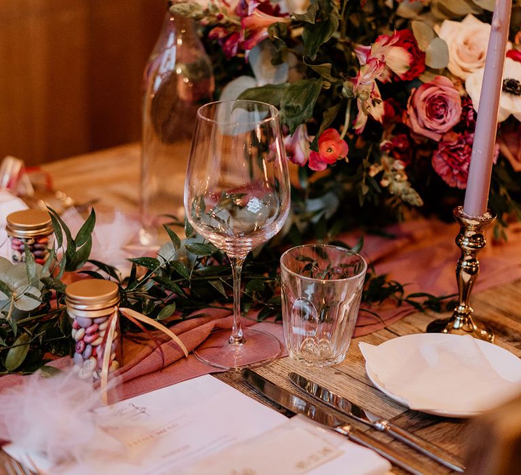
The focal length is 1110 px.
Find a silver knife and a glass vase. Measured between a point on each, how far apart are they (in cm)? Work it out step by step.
Silver knife: at (375, 421), depth ≈ 83.0 cm
Glass vase: at (170, 119), depth ≈ 120.9 cm
Gap in the image plane ≈ 32.4 cm
Depth gap = 120.9 − 83.0 = 37.9 cm
Distance = √(gap in the image plane² + depth gap²) = √(32.4² + 37.9²) = 49.9 cm
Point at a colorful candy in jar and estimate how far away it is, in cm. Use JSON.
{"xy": [94, 326], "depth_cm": 85.9}
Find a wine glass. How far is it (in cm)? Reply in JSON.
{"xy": [237, 207], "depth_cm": 91.7}
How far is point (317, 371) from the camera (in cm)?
91.8
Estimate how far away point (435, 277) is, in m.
1.121
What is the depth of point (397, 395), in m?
0.858
